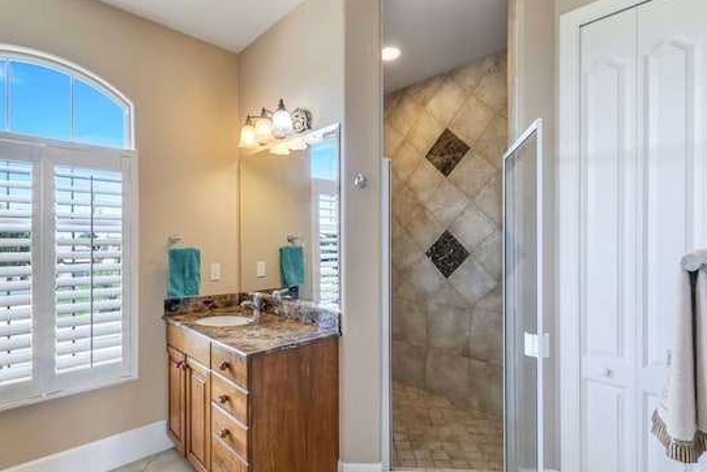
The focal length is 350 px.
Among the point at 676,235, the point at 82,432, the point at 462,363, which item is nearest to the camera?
the point at 676,235

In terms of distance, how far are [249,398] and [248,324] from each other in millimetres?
708

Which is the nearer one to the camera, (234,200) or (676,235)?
(676,235)

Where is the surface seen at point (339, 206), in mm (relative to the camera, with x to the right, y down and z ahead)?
(-87, -166, 2027)

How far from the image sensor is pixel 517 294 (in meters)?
1.87

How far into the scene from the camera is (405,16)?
239 cm

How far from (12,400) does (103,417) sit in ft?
1.63

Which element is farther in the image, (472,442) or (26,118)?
(472,442)

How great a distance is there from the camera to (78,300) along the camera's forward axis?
196cm

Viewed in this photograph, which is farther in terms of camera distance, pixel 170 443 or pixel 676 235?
pixel 170 443

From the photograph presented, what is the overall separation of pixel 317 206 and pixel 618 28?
5.72 ft

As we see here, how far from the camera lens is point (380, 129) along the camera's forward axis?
6.68 ft

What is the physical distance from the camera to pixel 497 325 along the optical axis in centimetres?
278

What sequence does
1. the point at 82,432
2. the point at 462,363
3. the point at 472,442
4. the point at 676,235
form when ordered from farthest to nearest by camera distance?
the point at 462,363
the point at 472,442
the point at 82,432
the point at 676,235

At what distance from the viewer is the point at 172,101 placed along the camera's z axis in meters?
2.44

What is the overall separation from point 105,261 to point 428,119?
277cm

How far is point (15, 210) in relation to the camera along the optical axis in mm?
1759

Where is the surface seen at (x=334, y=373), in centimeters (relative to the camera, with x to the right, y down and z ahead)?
(-11, 77, 192)

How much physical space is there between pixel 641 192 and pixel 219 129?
263cm

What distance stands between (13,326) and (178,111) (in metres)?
1.65

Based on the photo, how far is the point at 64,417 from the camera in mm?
1918

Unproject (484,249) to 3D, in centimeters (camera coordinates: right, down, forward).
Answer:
(103, 11, 286)

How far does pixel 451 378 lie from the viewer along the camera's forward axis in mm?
3025
